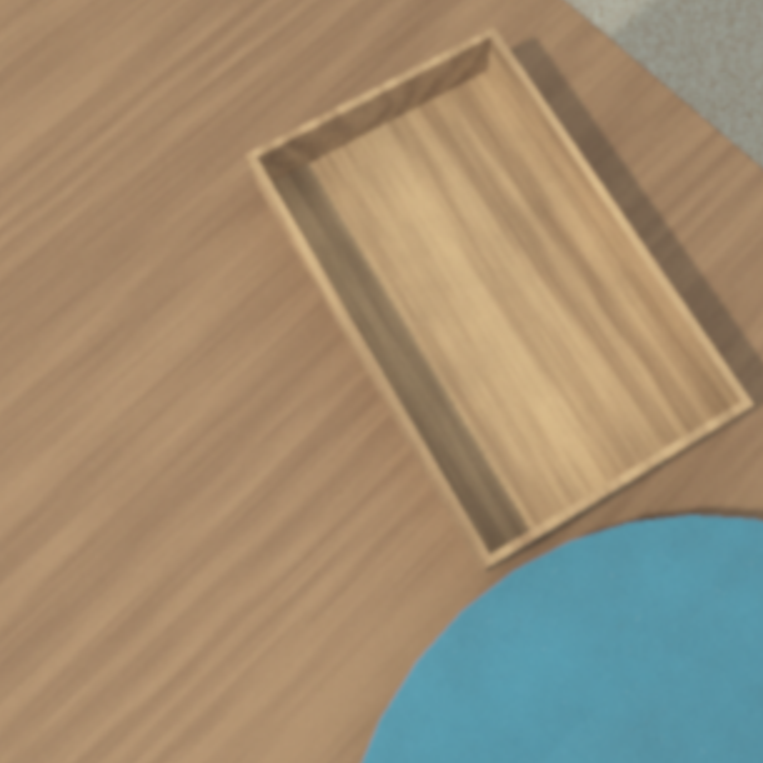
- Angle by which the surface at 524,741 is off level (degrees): 17
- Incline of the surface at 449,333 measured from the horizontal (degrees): 0
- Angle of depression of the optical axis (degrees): 76
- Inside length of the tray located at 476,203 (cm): 17.7
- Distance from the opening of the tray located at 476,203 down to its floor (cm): 2.8
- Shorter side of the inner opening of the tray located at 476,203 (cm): 10.8
